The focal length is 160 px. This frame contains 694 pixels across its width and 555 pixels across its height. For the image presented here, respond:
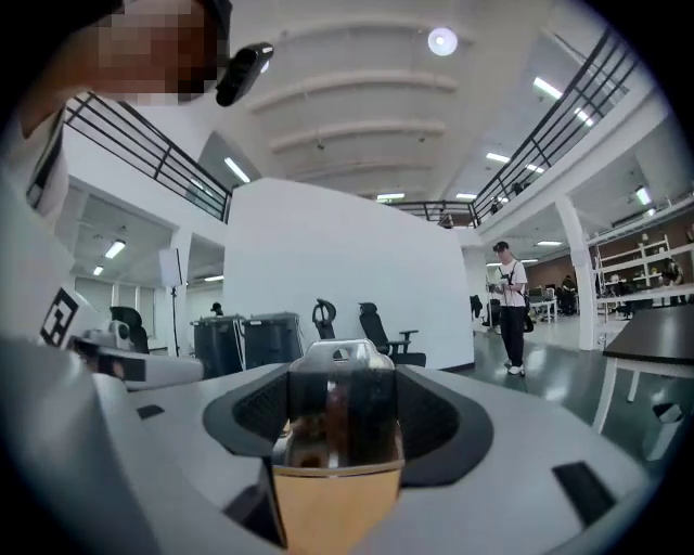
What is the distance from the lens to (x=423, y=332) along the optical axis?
2115 millimetres

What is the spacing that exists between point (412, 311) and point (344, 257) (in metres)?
1.238

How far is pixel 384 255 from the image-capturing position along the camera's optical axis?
7.640 feet

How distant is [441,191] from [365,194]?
3051 millimetres

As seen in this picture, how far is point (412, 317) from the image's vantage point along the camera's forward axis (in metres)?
2.160

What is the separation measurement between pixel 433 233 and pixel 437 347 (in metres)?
1.722

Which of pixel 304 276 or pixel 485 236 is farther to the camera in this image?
pixel 485 236

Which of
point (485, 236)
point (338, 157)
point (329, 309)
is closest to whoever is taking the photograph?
point (329, 309)

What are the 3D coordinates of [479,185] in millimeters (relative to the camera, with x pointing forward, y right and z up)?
(4856, 5328, 3916)

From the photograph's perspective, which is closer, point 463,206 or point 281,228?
point 281,228

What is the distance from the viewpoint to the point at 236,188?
2.815m

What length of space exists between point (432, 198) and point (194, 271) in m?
9.009

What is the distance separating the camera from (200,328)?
160.9 cm

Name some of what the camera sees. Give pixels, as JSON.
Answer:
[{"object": "clip", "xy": [336, 402]}, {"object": "person", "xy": [510, 307]}]

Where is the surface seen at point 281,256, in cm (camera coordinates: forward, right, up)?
(244.9, -99.9, 43.9)

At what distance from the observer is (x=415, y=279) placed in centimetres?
224.8

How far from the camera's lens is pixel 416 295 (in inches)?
86.93

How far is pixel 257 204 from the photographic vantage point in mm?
2666
